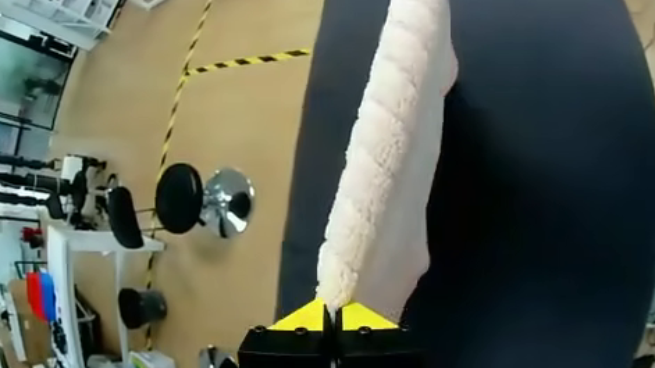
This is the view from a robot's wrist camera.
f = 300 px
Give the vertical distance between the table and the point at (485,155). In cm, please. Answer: About 0.0 centimeters
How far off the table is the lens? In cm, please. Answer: About 43.9 centimeters
